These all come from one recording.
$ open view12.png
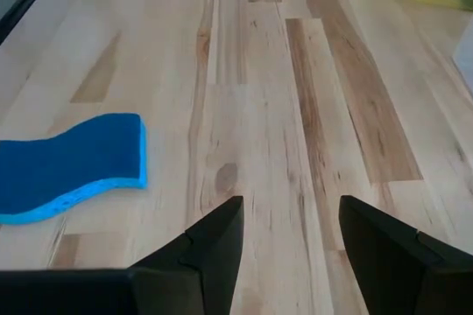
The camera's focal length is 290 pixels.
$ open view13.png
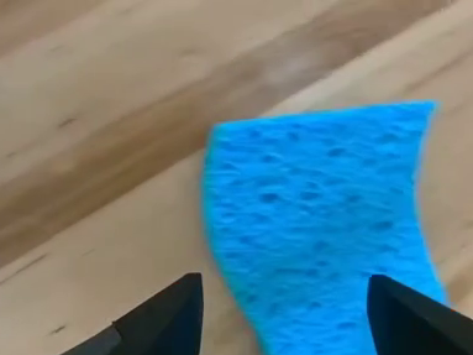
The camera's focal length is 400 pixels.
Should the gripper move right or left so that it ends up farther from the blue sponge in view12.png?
right
